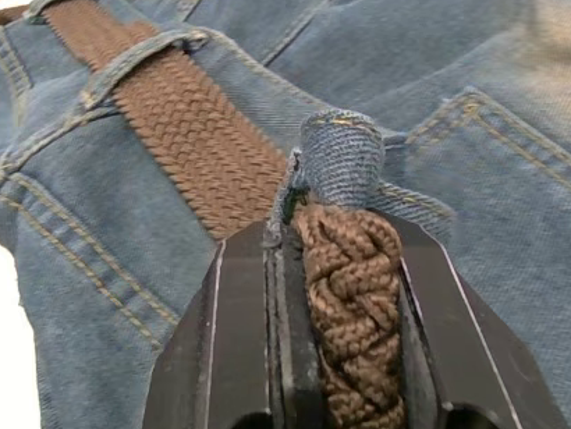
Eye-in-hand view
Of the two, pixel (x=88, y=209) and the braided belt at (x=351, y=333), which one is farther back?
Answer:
Pixel (x=88, y=209) is farther.
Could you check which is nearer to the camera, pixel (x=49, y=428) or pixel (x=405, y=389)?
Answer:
Pixel (x=405, y=389) is nearer the lens.
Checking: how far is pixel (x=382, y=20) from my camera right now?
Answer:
Pixel (x=382, y=20) sits about 18.0cm away.
